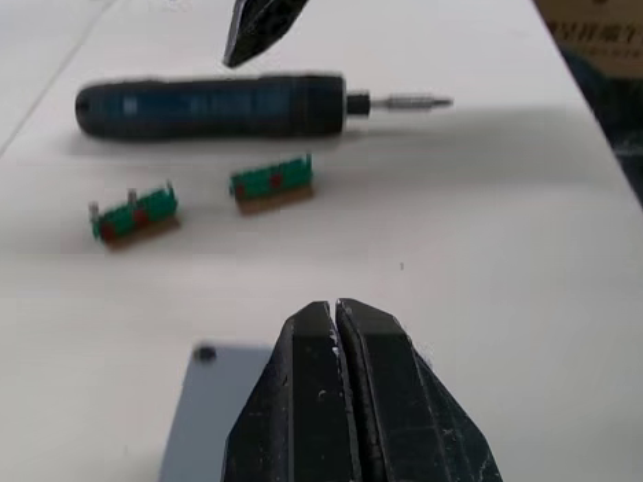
Operator: What depth does the camera see point (x=536, y=70) at?
Robot: 39.4 cm
Operator: How far from the camera would you say point (x=149, y=135) is?
Robot: 33.7 cm
Operator: point (x=168, y=261) further than 36 cm from cam
(Y/N)
Robot: N
Operator: dist point (x=224, y=236) to point (x=168, y=261)?
Robot: 3.3 cm
Operator: Depth of point (x=224, y=236) from the viewer?
Robot: 29.1 cm
Operator: Point (x=149, y=135) is how far from point (x=536, y=70)?
Robot: 26.9 cm
